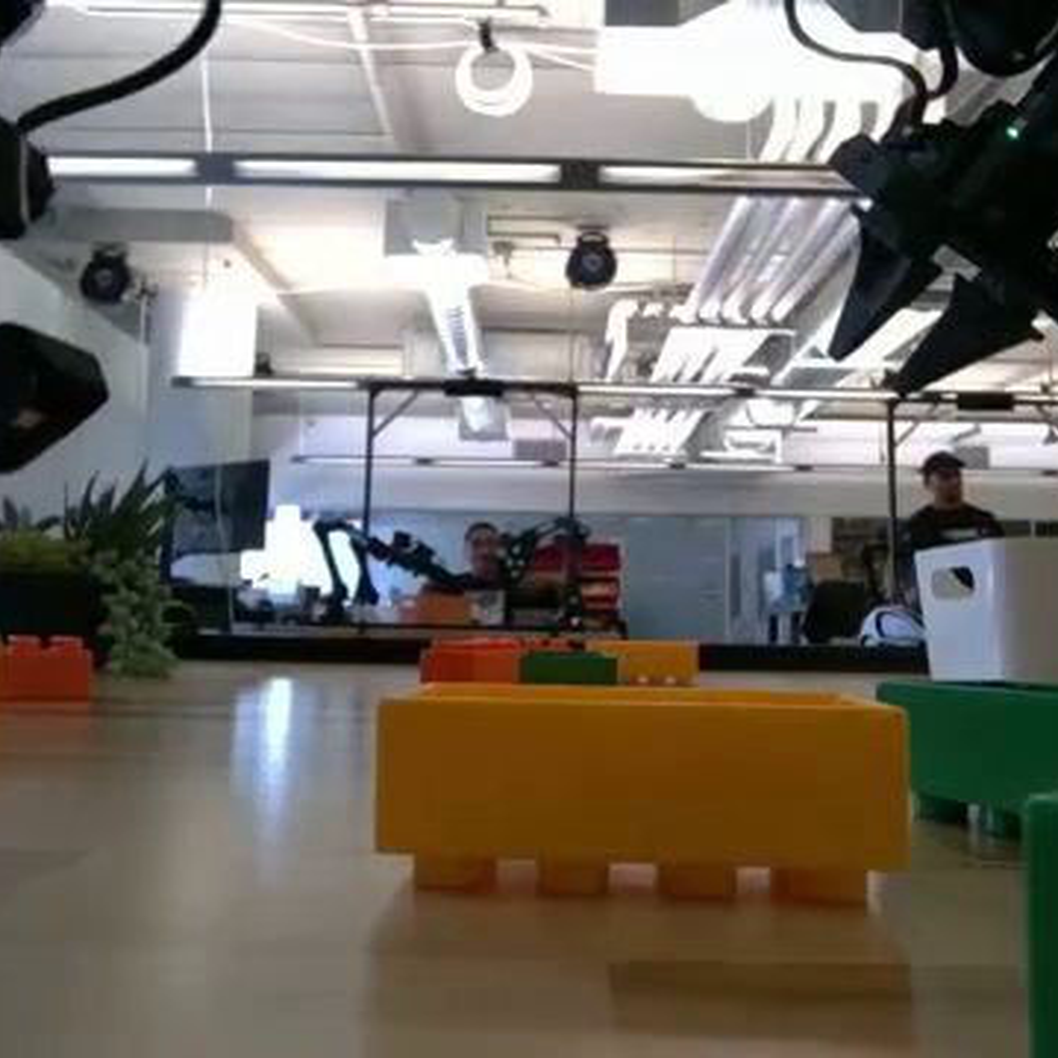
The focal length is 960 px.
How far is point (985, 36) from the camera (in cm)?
46.6
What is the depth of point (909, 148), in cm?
50.6
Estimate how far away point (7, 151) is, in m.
0.280
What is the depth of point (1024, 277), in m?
0.502
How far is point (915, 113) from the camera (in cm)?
50.2
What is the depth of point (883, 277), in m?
0.497
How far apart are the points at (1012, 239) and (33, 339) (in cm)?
43.7
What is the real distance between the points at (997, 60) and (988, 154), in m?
0.047
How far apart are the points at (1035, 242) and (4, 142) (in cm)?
44.9
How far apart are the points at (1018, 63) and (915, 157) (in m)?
0.062
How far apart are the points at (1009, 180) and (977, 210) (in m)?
0.018
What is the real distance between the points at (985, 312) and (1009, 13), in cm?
14.6
